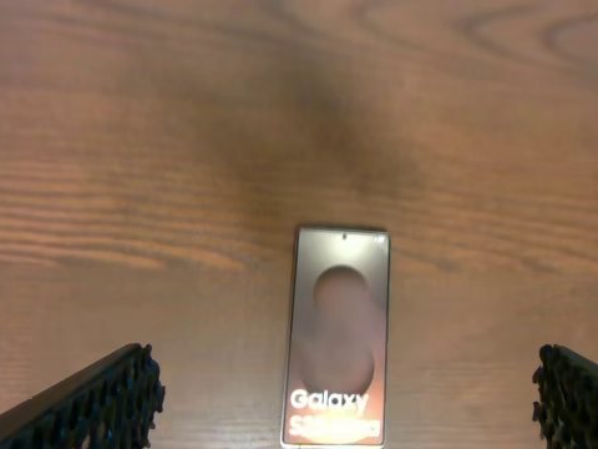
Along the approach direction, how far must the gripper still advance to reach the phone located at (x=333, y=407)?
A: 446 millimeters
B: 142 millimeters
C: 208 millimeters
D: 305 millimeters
B
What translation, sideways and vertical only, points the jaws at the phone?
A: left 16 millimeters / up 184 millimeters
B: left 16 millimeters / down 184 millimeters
B
